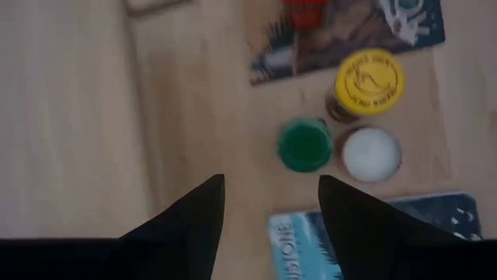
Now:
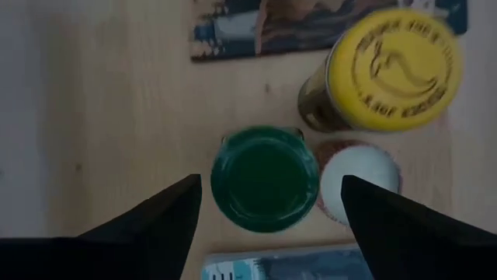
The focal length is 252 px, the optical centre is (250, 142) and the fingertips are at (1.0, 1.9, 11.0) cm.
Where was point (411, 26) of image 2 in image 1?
[373, 60]
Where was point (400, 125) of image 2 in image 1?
[374, 111]
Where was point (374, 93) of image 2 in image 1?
[359, 96]
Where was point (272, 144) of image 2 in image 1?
[305, 129]
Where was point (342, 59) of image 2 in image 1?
[340, 80]
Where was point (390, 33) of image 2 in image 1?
[363, 64]
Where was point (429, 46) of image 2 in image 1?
[385, 68]
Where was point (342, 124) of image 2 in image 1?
[349, 114]
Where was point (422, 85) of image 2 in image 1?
[383, 88]
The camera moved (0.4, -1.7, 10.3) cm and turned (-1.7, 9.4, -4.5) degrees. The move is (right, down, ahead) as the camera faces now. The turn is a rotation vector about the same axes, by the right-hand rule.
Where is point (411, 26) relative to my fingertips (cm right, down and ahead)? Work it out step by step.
Same point in image 1: (373, 60)
Lens distortion: small
Without the rotation = (373, 60) rotated by (1.7, -9.4, 4.5) degrees = (332, 65)
Parallax in x = 332 - 411 = -79 px
Pixels from centre = 332 - 250 = 82 px
Depth = (focal length · move right - pixels from centre · move ahead) / parallax = (252 · 0.4 - 82 · 10.3) / (-79) = (100.8 - 844.6) / (-79) = -743.8 / (-79) = 9.4 cm
Right of the camera = (x - centre x) · depth / focal length = (411 - 250) · 9.4 / 252 = 6.0 cm
Down from the camera = (y - centre y) · depth / focal length = (26 - 142) · 9.4 / 252 = -4.3 cm
Offset = (right, down, depth) - fingertips = (6.0, -4.3, 9.4) - (1.0, 1.9, 11.0) = (5.0, -6.2, -1.6) cm
Between the fingers? no
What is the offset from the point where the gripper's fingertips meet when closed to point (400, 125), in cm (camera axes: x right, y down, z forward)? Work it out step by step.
Same point in image 1: (374, 111)
Lens distortion: small
Without the rotation = (374, 111) rotated by (1.7, -9.4, 4.5) degrees = (329, 113)
Parallax in x = 329 - 400 = -71 px
Pixels from centre = 329 - 250 = 79 px
Depth = (focal length · move right - pixels from centre · move ahead) / parallax = (252 · 0.4 - 79 · 10.3) / (-71) = (100.8 - 813.7) / (-71) = -712.9 / (-71) = 10.0 cm
Right of the camera = (x - centre x) · depth / focal length = (400 - 250) · 10.0 / 252 = 6.0 cm
Down from the camera = (y - centre y) · depth / focal length = (125 - 142) · 10.0 / 252 = -0.7 cm
Offset = (right, down, depth) - fingertips = (6.0, -0.7, 10.0) - (1.0, 1.9, 11.0) = (5.0, -2.6, -1.0) cm
Between the fingers? no
